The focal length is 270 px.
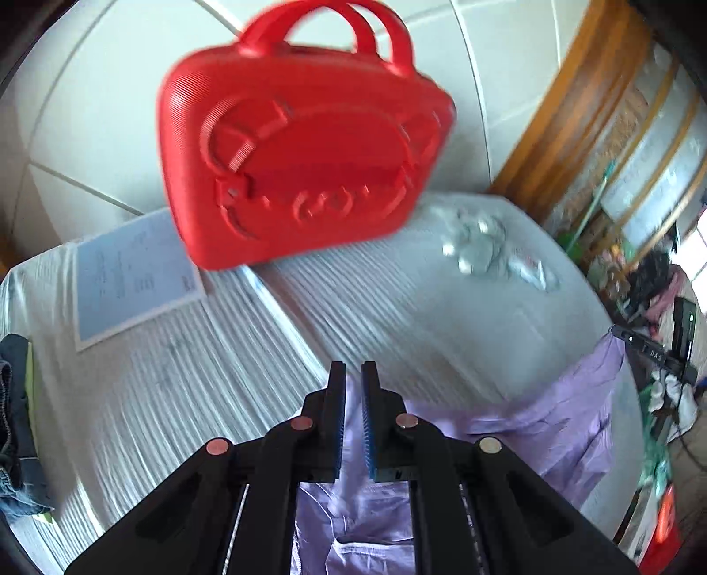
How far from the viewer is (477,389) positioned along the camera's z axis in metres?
0.295

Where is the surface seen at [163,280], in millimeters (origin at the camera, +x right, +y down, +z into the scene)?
(-221, -27, 265)

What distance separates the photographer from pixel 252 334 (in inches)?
10.50

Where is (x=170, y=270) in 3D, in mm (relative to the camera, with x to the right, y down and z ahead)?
(-215, -38, 273)

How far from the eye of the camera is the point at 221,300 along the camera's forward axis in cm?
27.6

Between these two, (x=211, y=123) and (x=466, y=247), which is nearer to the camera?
(x=211, y=123)

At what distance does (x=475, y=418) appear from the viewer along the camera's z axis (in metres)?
0.271

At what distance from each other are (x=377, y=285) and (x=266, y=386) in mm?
181

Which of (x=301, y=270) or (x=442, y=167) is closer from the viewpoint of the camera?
(x=301, y=270)

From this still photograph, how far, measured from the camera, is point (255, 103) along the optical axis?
141 millimetres

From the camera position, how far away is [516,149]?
2.264 feet

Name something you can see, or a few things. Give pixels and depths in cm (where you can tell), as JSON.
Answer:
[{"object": "pale ribbed bed cover", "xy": [442, 319], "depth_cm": 34.1}, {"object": "purple shirt", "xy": [553, 425]}, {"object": "paper sheet", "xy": [133, 274], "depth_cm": 25.3}, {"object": "red hard case", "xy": [301, 159], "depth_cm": 20.4}]

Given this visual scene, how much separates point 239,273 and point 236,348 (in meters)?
0.094

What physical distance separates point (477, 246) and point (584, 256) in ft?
4.614

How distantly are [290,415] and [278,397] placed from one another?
0.068 ft

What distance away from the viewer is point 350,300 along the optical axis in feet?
1.051

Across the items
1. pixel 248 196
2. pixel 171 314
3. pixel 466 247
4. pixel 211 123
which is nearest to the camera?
pixel 211 123

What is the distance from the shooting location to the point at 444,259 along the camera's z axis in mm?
406
